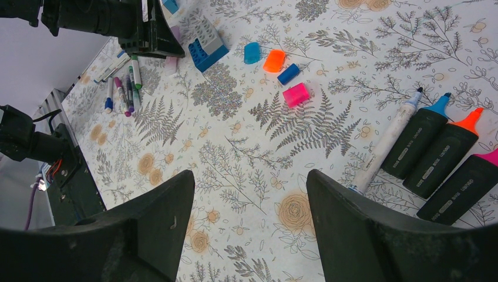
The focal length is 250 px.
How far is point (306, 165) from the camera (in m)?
0.309
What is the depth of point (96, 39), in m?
0.782
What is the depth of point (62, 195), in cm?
53.9
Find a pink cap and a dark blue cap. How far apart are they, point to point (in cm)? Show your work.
Pink cap: at (296, 95), depth: about 33.5 cm
Dark blue cap: at (289, 73), depth: about 35.6 cm
Offset in the image plane: about 3.5 cm
Depth offset = 35.6 - 33.5 = 2.1 cm
Distance = sqrt(offset in the image plane^2 + depth offset^2) = sqrt(3.5^2 + 2.1^2) = 4.1 cm
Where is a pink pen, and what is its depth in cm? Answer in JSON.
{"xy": [118, 83], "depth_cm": 58.9}
